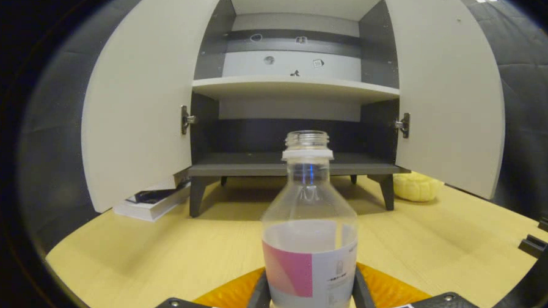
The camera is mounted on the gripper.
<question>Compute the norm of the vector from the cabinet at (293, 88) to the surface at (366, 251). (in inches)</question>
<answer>Roughly 16.1 in.</answer>
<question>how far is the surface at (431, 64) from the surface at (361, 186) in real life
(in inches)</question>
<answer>I'd say 19.7 in.</answer>
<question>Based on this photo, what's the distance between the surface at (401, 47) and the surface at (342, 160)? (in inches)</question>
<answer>Best guess: 15.6 in.</answer>
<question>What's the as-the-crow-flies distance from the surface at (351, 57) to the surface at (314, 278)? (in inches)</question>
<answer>It's about 32.4 in.</answer>
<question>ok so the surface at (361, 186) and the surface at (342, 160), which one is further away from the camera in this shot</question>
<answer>The surface at (361, 186) is further away.</answer>
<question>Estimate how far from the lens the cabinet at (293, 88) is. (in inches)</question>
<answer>The depth is 16.4 in.</answer>
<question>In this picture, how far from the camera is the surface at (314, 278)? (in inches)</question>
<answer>I'd estimate 3.4 in.</answer>
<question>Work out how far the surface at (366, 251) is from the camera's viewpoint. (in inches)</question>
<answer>The camera is 10.9 in from the surface at (366, 251).</answer>
